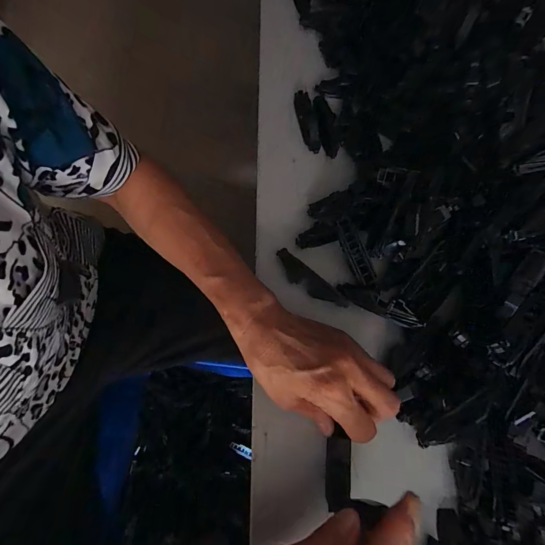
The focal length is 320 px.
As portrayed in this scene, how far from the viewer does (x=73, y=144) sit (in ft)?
0.782

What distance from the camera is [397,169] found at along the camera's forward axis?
31.2 cm

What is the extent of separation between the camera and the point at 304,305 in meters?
0.309

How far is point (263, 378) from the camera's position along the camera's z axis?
0.807 ft

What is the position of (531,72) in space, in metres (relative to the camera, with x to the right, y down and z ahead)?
(0.235, -0.182, 0.292)

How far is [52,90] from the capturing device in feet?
0.718

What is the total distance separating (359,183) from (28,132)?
0.884 feet

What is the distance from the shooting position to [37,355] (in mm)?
249

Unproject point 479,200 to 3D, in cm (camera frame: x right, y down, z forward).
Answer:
(18.4, -6.4, 28.7)

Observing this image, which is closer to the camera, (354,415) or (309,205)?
(354,415)

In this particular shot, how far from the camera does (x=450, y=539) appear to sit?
246 millimetres

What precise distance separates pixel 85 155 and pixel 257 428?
258 millimetres

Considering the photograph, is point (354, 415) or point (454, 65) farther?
point (454, 65)

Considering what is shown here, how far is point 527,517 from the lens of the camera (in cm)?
24.8

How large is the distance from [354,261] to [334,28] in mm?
324

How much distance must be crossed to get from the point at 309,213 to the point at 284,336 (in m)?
0.142

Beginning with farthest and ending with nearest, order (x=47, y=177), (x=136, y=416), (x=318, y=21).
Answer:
(x=136, y=416) → (x=318, y=21) → (x=47, y=177)

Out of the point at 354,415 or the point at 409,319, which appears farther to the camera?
the point at 409,319

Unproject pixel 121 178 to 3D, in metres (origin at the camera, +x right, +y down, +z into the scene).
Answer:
(-0.134, -0.083, 0.286)

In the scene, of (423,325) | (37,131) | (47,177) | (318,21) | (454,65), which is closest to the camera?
(37,131)

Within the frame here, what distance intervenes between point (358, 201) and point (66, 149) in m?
0.250

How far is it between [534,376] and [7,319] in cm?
39.3

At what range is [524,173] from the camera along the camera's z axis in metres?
0.290
